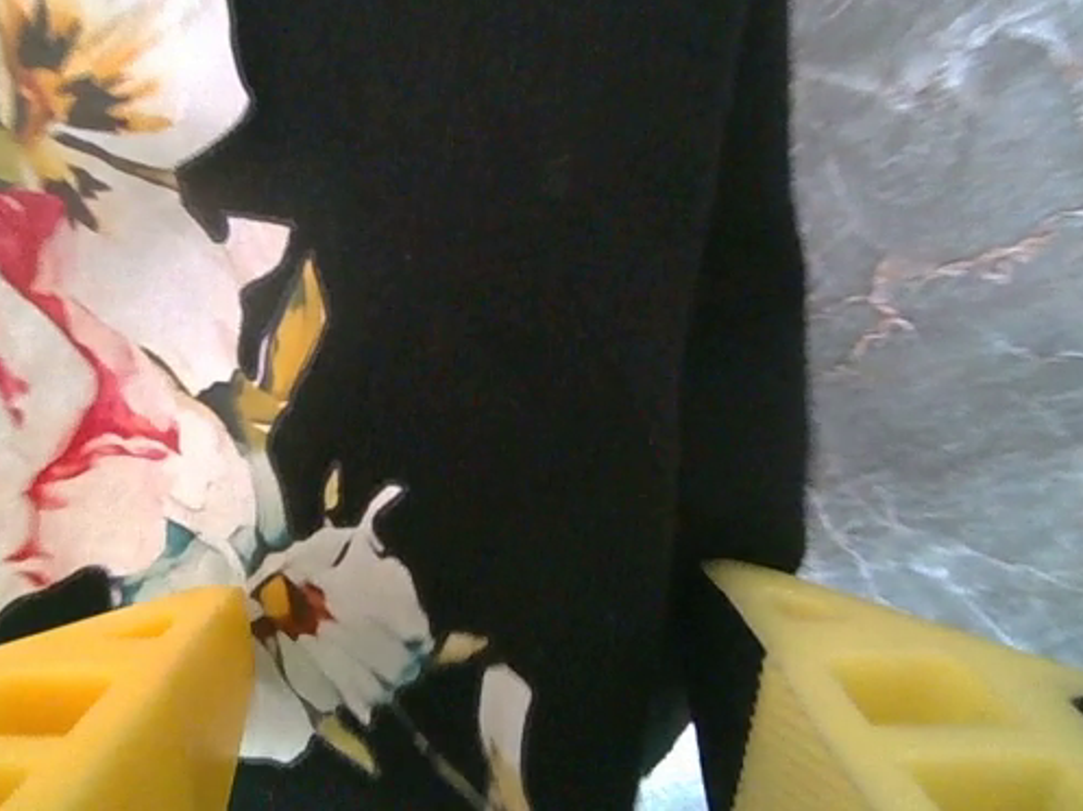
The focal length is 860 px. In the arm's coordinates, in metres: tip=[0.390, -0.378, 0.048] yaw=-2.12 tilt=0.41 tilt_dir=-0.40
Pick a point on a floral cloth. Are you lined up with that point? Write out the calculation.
Floral cloth: at (11, 402)
Spot straight below the gripper: (464, 607)
Error right in the image ≈ -0.047 m
Error up in the image ≈ 0.024 m
Image right, in the arm's axes = (cos(yaw), sin(yaw)) = (cos(-2.12), sin(-2.12)) = (-0.522, -0.853)
Image up, in the arm's axes = (-sin(yaw), cos(yaw)) = (0.853, -0.522)
Move = error right · image right + error up · image up = -0.047 · (-0.522, -0.853) + 0.024 · (0.853, -0.522) = (0.045, 0.028) m
New position = tip + move = (0.390, -0.378) + (0.045, 0.028) = (0.435, -0.350) m
Distance to move = √(0.045² + 0.028²) = 0.053 m
Lined up (within 0.02 m)? 0.053 ≥ 0.02, so no
